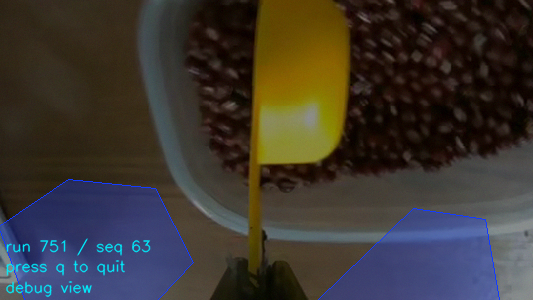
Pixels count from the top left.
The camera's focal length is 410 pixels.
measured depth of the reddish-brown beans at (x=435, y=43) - 6 inches.
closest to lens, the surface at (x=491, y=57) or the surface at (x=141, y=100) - The surface at (x=491, y=57).
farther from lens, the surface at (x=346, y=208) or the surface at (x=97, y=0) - The surface at (x=97, y=0).
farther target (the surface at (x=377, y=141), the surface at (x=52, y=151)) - The surface at (x=52, y=151).
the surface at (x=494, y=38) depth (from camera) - 6 inches.
